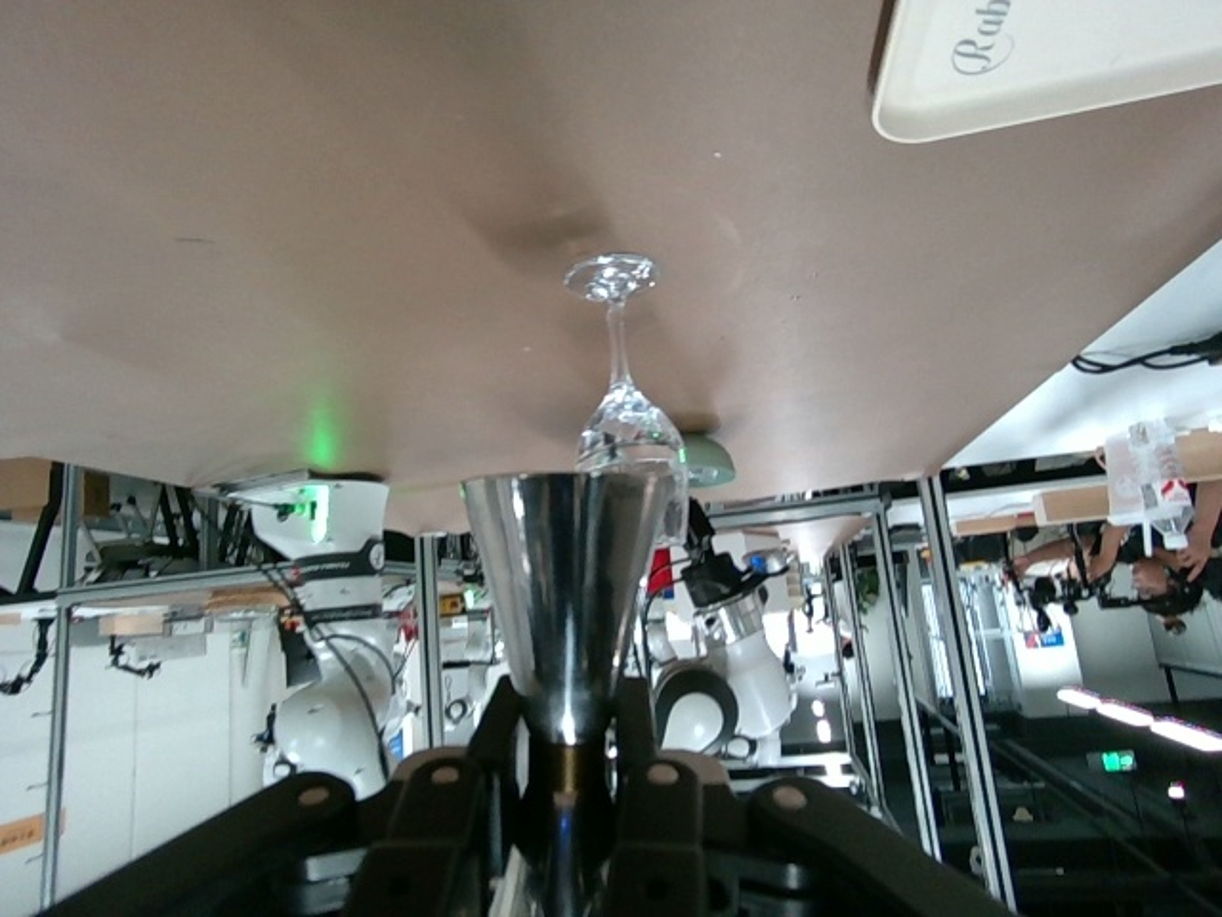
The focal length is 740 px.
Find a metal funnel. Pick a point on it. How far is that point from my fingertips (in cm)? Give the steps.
Where the fingertips would meet: pixel (570, 746), depth: about 16.4 cm
Metal funnel: pixel (566, 539), depth: about 12.6 cm
Forward = object depth - fingertip depth = 12.6 - 16.4 = -3.8 cm
Right of the fingertips: about 0.2 cm
Down from the fingertips: about -5.0 cm
Distance = sqrt(forward^2 + right^2 + down^2) = sqrt((-3.8)^2 + 0.2^2 + (-5.0)^2) = 6.3 cm
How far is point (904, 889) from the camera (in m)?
0.090
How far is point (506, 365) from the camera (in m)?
0.695
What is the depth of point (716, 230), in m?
0.483
